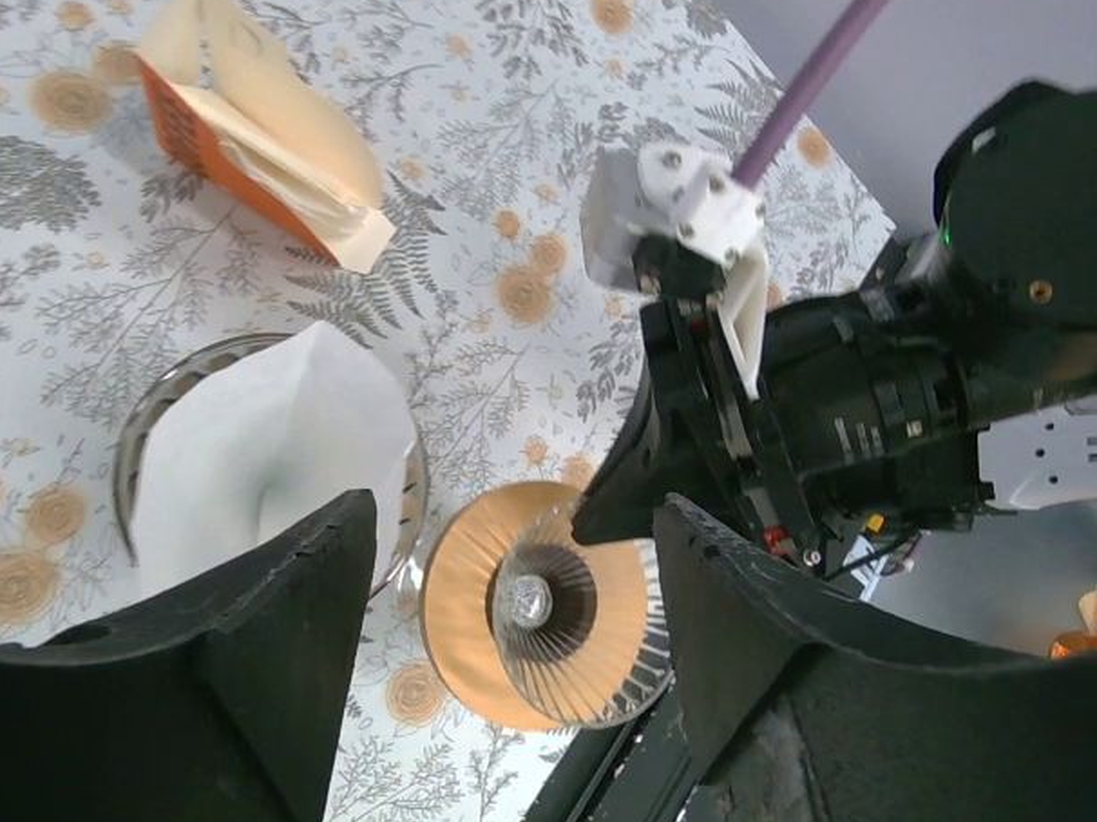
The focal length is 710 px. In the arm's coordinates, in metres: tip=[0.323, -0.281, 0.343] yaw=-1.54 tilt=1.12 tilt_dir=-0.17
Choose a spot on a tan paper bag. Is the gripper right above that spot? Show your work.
Tan paper bag: pixel (257, 133)
Spot straight below the gripper: (306, 546)
Offset right in the picture ≈ -0.056 m
Offset up in the picture ≈ 0.211 m
Picture right, in the arm's axes = (cos(yaw), sin(yaw)) = (cos(-1.54), sin(-1.54)) = (0.031, -1.000)
Picture up, in the arm's axes = (-sin(yaw), cos(yaw)) = (1.000, 0.031)
Move = offset right * picture right + offset up * picture up = -0.056 * (0.031, -1.000) + 0.211 * (1.000, 0.031) = (0.209, 0.063) m
New position = tip + move = (0.323, -0.281) + (0.209, 0.063) = (0.532, -0.218) m
Distance to move = sqrt(0.209^2 + 0.063^2) = 0.218 m
Lined up (within 0.02 m)? 0.218 >= 0.02, so no
